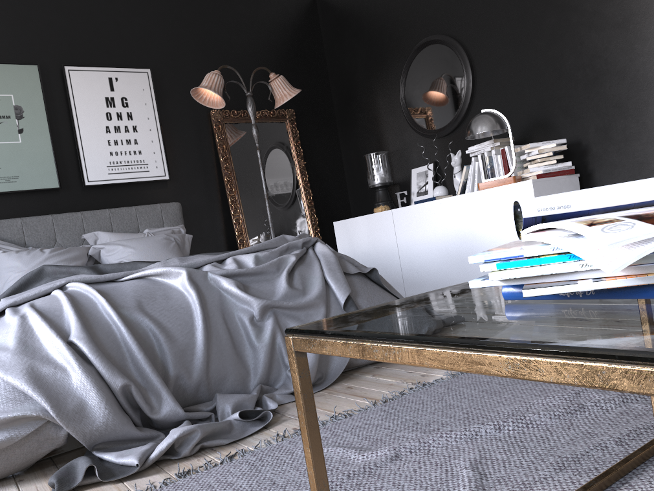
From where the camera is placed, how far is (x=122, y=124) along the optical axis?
527 centimetres

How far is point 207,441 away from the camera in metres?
2.12

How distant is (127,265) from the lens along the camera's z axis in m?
3.11

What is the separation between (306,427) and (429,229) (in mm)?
3986

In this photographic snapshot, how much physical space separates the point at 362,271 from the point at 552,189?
1669 mm

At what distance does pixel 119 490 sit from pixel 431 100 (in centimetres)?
446

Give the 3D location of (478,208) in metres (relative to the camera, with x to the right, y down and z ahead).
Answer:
(1.14, -0.27, 4.32)

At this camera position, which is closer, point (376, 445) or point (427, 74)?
point (376, 445)

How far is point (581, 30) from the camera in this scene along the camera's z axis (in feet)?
13.7

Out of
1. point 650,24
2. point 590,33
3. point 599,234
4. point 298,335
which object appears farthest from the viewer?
point 590,33

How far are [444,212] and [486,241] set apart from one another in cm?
47

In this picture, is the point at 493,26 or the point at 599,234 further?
the point at 493,26

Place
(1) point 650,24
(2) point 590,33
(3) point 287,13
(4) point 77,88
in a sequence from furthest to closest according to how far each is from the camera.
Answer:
(3) point 287,13
(4) point 77,88
(2) point 590,33
(1) point 650,24

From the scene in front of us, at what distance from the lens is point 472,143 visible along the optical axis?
5.11 m

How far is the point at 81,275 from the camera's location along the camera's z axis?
9.58ft

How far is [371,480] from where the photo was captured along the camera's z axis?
1609 millimetres

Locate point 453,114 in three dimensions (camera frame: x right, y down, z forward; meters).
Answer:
(1.15, -1.18, 5.20)

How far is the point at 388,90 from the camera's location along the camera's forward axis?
5907 mm

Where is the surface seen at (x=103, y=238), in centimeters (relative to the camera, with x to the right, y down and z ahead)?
(-189, -6, 486)

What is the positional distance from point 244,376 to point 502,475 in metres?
1.43

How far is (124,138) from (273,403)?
11.9 feet

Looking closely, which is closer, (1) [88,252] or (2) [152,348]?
(2) [152,348]

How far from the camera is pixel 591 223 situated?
63cm
